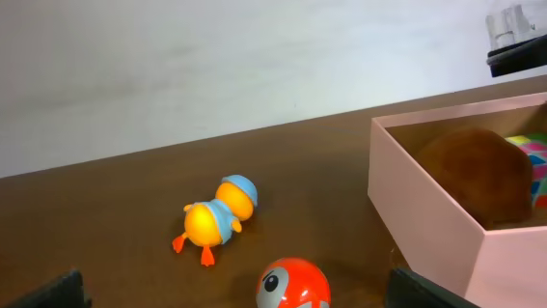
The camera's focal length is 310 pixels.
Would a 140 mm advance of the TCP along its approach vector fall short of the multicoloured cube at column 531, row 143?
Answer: yes
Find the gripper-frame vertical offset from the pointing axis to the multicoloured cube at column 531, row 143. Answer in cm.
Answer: 3.9 down
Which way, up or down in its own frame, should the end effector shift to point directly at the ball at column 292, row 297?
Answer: down
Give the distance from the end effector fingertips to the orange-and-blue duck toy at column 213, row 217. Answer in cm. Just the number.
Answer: 24.2
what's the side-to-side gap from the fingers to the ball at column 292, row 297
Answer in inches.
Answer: 1.5 to the right
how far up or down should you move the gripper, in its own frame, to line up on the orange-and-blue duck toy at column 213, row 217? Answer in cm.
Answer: 11.7 down
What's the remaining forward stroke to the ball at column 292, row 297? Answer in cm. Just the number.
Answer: 9.2
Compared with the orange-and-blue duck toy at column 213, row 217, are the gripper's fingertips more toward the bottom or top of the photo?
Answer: bottom
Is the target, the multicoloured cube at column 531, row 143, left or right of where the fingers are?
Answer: right
